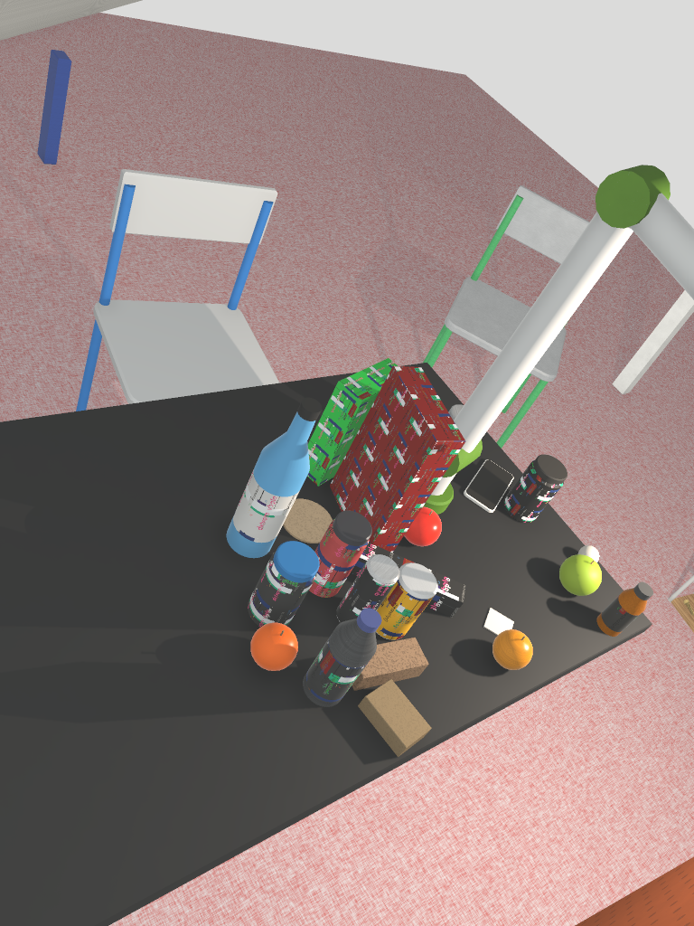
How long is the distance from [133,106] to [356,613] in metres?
3.69

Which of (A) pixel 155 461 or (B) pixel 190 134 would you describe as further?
(B) pixel 190 134

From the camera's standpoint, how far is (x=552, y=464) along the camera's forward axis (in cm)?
156.3

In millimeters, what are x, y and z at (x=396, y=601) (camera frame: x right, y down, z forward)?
(74, 208, 1238)

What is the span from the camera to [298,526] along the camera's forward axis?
1384 millimetres

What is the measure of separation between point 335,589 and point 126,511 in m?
0.35

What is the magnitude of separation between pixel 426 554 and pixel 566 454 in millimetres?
2117

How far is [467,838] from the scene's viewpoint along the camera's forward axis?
6.754 feet

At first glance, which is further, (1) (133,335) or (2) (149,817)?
(1) (133,335)

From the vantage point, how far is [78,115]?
386.7cm

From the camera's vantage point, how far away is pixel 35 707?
40.00 inches

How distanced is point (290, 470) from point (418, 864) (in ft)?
4.12

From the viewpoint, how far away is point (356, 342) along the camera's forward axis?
11.209 ft

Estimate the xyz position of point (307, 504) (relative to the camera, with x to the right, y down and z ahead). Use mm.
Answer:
(-68, 71, 1429)

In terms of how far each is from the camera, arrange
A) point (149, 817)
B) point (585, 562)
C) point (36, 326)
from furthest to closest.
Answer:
1. point (36, 326)
2. point (585, 562)
3. point (149, 817)

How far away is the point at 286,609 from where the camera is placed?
118.2 centimetres

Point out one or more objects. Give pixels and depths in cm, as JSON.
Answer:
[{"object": "tile", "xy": [497, 622], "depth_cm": 140.4}, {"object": "bottle", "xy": [274, 486], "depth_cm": 119.4}]

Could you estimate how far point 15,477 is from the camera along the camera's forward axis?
1243mm
